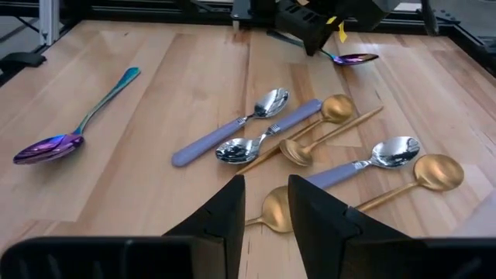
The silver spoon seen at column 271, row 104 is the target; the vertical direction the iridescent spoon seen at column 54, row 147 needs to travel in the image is up.
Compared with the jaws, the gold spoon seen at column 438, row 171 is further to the right in the image.
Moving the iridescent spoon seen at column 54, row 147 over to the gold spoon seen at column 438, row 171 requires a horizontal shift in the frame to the right.
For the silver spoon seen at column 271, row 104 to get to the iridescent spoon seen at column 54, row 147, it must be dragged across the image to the left.
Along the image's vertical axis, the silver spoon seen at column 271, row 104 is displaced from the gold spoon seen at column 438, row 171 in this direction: up.
